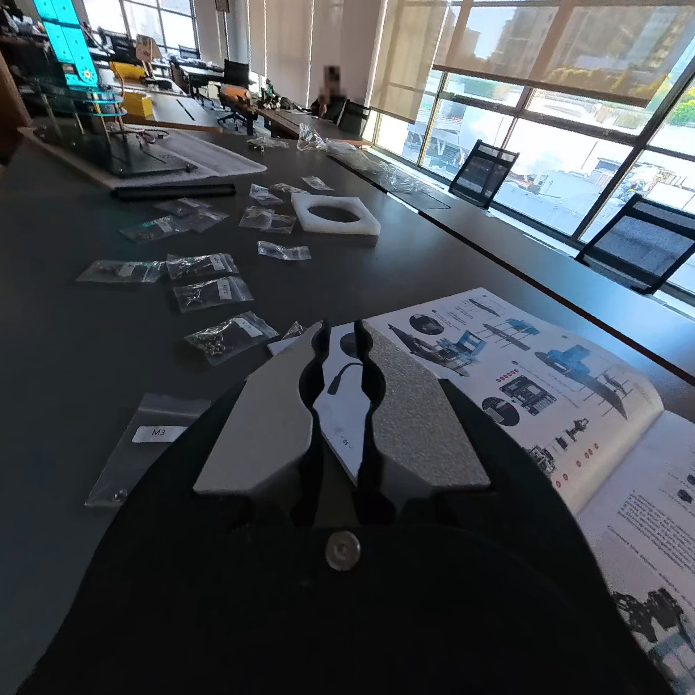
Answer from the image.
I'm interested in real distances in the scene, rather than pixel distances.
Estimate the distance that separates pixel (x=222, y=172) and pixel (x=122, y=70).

Pixel (x=222, y=172) and pixel (x=122, y=70) are 448.1 cm apart.

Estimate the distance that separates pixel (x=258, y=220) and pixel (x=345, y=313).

Pixel (x=258, y=220) and pixel (x=345, y=313) are 22.0 cm apart.

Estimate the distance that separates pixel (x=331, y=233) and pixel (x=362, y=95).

Pixel (x=331, y=233) and pixel (x=362, y=95) are 556.8 cm apart.

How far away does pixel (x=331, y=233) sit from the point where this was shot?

Pixel (x=331, y=233) is at a depth of 41.6 cm.

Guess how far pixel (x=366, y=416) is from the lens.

Looking through the camera, pixel (x=366, y=416) is about 19.3 cm away.

